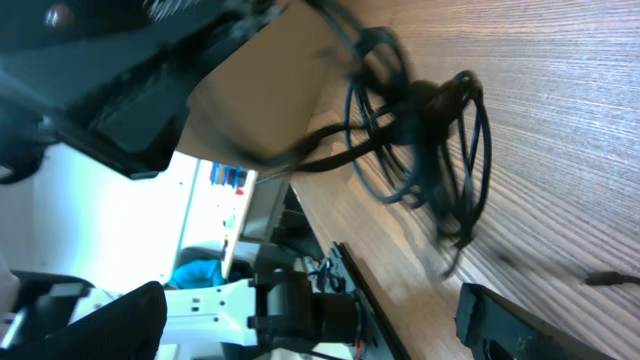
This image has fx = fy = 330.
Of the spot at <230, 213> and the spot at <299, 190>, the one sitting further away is the spot at <230, 213>.
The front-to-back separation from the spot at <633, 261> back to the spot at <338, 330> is 0.19 meters.
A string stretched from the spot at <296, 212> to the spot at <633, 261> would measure 2.38 meters.
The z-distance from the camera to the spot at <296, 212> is 2.55 meters.
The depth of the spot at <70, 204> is 2.15 meters.
